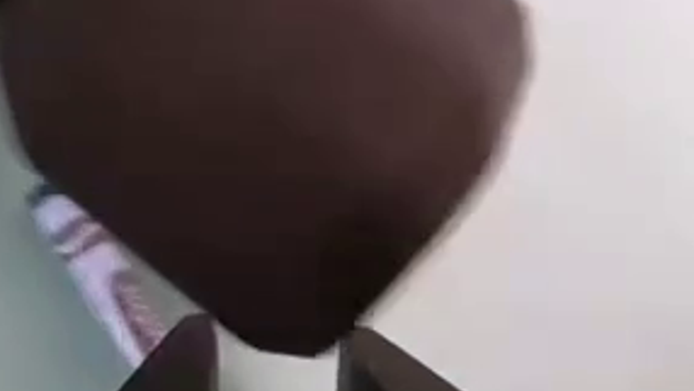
Straight-line distance, the blue-grey crayon at pixel (115, 297) to the surface at (365, 270): 8 cm.
As the crow flies, the surface at (15, 224) to the surface at (154, 132) is 9 cm.
Behind the surface at (154, 132), at a greater camera distance, sits the surface at (260, 384), by 8 cm.
Relative to the camera, the blue-grey crayon at pixel (115, 297) sits at a depth of 14 cm.
The distance from the camera to the surface at (605, 346) comes out to 16 cm.
Between the surface at (588, 35) and the surface at (525, 292), the more distant from the lens is the surface at (588, 35).
Of the surface at (15, 224) and the surface at (365, 270), the one in front from the camera's view is the surface at (365, 270).
The surface at (525, 292) lies at a distance from the surface at (260, 384) of about 6 cm.
